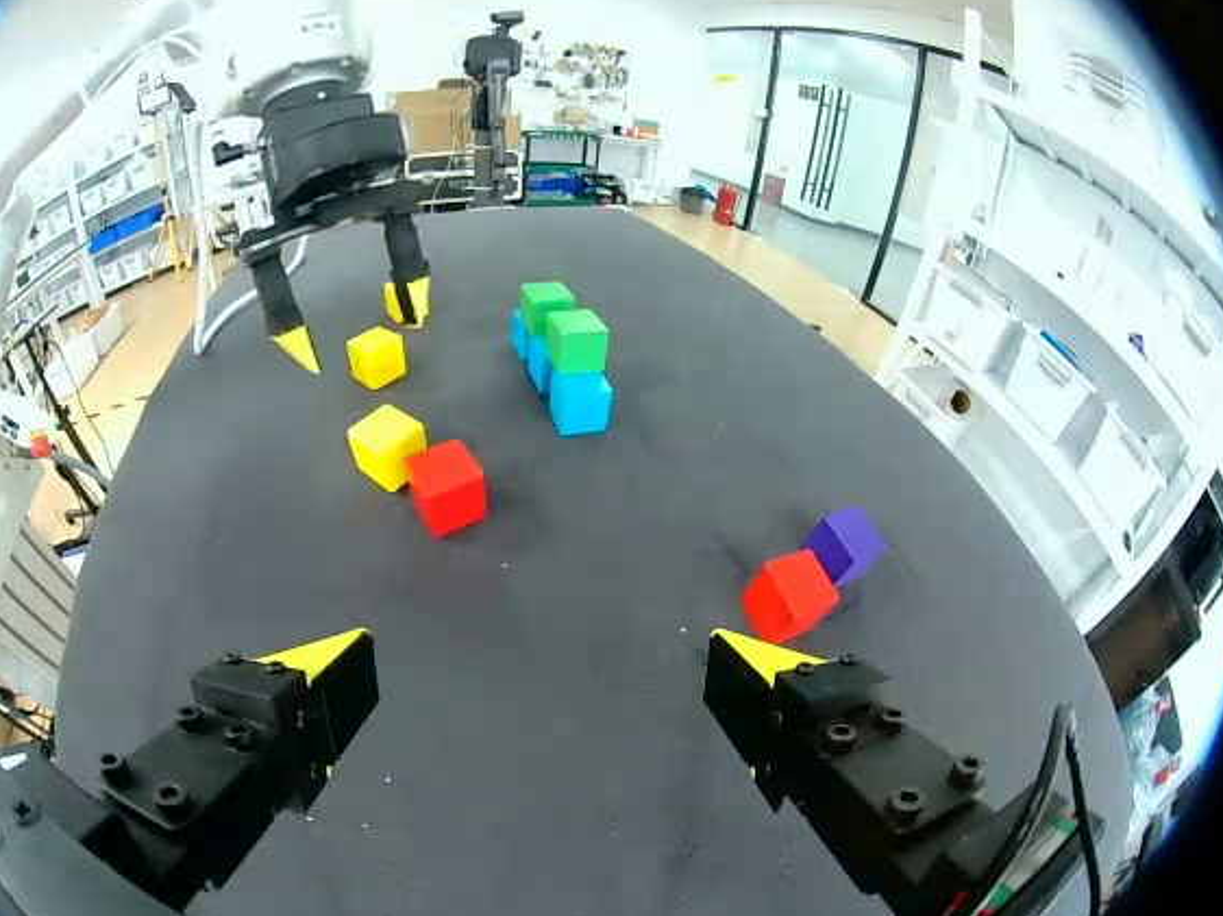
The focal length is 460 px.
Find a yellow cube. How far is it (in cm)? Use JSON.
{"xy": [377, 351], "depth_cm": 28.5}
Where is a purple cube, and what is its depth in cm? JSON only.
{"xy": [845, 540], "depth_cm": 19.4}
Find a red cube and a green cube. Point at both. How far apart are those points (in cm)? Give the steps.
Red cube: at (445, 475), depth ≈ 20.6 cm
Green cube: at (579, 338), depth ≈ 25.0 cm
Difference in the image plane ≈ 10.0 cm
Depth difference = 25.0 − 20.6 = 4.4 cm
Straight-line distance = √(difference in the image plane² + depth difference²) = √(10.0² + 4.4²) = 10.9 cm
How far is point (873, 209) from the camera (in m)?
2.35
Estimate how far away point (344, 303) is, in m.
0.40
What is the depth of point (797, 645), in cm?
18.3
